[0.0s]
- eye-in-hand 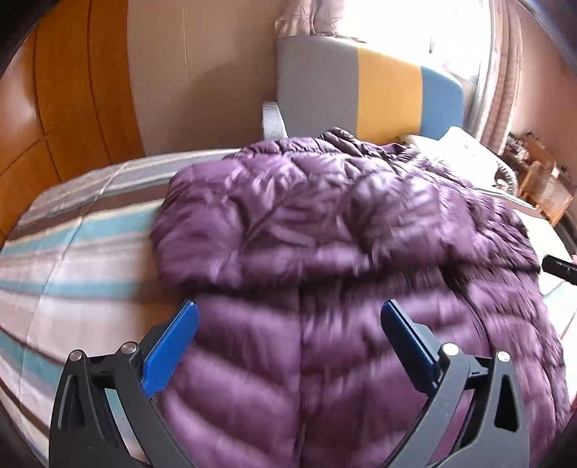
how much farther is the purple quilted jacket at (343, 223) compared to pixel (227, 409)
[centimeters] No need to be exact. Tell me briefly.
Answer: Roughly 7 cm farther from the camera.
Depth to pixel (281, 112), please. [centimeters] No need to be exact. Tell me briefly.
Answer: I'd say 86 cm.
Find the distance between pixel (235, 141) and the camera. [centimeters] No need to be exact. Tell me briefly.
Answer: 126 cm or so.
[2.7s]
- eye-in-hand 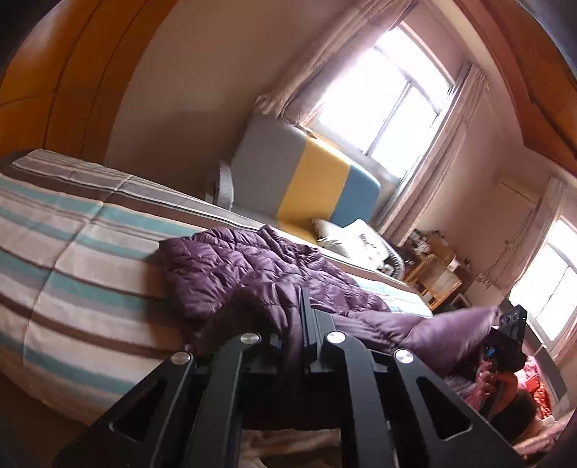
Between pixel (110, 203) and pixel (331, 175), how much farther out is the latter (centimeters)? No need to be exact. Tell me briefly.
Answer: Pixel (331, 175) sits 104 cm further back.
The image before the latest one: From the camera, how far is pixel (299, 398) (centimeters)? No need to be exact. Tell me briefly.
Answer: 9 cm from the camera.
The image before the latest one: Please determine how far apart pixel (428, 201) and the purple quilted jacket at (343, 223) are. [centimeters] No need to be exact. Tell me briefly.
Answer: Somewhere around 8 cm.
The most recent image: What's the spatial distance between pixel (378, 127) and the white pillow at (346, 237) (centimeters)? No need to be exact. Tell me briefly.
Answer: It's about 114 cm.
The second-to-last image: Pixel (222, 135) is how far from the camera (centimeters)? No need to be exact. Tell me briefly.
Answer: 123 cm from the camera.
